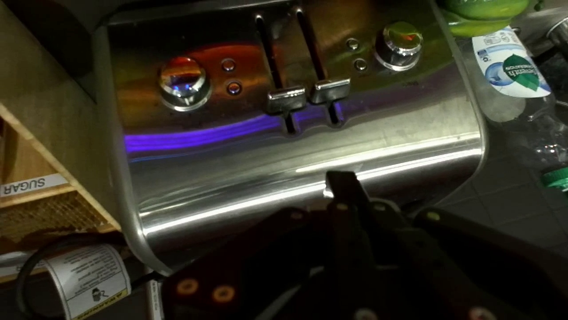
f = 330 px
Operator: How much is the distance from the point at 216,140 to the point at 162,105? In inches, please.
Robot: 1.7
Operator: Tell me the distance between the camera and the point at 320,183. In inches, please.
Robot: 9.2
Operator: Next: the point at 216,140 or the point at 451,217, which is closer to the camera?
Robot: point at 451,217
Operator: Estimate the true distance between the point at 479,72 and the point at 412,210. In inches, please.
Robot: 7.4
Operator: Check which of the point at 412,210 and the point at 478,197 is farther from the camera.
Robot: point at 478,197
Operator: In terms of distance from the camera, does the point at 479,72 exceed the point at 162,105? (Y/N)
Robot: Y
